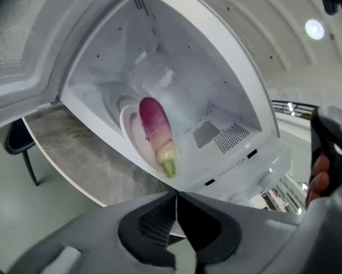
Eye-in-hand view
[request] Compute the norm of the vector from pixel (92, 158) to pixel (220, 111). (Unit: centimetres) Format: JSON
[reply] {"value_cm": 34.2}
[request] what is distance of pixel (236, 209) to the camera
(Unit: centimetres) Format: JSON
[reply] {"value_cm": 5.5}
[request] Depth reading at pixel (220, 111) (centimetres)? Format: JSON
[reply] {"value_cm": 29.4}
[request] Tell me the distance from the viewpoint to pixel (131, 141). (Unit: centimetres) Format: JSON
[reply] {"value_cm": 15.2}
